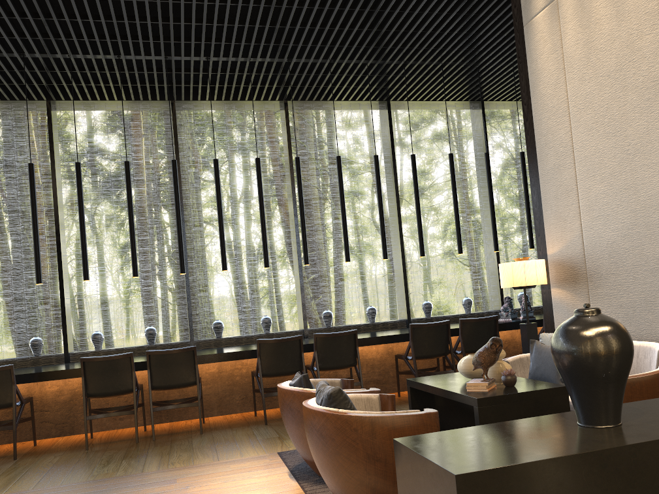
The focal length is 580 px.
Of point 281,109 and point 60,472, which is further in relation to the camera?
point 281,109

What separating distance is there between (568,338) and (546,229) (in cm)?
291

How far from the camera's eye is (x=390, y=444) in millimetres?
2615

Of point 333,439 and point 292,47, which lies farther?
point 292,47

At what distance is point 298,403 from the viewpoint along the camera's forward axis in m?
3.53

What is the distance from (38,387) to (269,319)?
2933 millimetres

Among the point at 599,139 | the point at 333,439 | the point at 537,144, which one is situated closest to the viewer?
the point at 333,439

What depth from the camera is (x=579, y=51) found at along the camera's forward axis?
4.51 meters

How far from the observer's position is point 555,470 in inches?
75.1

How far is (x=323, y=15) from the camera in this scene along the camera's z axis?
5.83m

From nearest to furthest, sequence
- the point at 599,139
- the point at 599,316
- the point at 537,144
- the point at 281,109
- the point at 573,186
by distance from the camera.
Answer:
1. the point at 599,316
2. the point at 599,139
3. the point at 573,186
4. the point at 537,144
5. the point at 281,109

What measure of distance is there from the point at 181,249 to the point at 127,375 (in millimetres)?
1560

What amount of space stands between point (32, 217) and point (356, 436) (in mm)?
4794

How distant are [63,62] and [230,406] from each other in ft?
13.5

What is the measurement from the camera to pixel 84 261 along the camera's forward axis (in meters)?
6.07

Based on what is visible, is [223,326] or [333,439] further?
[223,326]

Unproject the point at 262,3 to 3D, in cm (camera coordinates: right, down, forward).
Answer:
(-62, -225, 550)

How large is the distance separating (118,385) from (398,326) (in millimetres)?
4090

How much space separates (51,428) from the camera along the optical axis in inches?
228

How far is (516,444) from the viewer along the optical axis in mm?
2113

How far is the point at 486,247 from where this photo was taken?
28.3ft

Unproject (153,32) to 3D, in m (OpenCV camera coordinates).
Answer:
(-1.89, -2.29, 6.34)

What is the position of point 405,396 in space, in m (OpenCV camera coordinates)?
(0.85, 1.68, 6.39)
